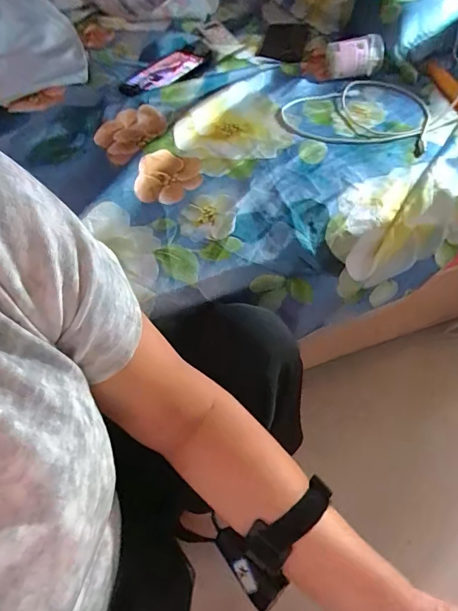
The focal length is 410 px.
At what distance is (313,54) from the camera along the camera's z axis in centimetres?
74.1

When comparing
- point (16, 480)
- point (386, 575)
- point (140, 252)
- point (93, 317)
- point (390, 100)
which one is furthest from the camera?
point (390, 100)

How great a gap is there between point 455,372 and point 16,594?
0.952 m

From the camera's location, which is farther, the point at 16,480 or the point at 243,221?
the point at 243,221

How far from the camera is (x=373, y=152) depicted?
0.571 meters

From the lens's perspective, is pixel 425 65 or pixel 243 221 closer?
pixel 243 221

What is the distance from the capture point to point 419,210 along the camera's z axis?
0.486 metres

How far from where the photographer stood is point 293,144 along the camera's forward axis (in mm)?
587

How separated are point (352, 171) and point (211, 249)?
223 millimetres

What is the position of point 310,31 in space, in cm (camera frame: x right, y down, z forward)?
(16.0, -54.0, 80.9)

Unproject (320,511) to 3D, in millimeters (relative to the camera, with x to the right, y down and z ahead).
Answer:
(75, 170, 342)

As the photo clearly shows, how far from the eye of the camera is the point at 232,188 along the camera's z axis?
1.710 feet

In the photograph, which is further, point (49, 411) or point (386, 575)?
point (386, 575)

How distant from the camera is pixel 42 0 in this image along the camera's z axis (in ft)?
2.663

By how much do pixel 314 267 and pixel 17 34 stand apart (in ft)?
2.387

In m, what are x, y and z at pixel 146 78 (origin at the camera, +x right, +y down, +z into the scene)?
(-0.136, -0.373, 0.674)

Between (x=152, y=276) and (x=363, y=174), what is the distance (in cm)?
30.2

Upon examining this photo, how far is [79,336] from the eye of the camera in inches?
9.69

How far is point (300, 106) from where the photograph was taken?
0.661 metres

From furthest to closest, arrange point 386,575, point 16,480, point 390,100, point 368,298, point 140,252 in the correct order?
1. point 390,100
2. point 368,298
3. point 140,252
4. point 386,575
5. point 16,480

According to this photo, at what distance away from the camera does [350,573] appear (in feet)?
1.045

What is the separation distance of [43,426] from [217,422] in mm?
179

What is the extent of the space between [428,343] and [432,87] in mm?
500
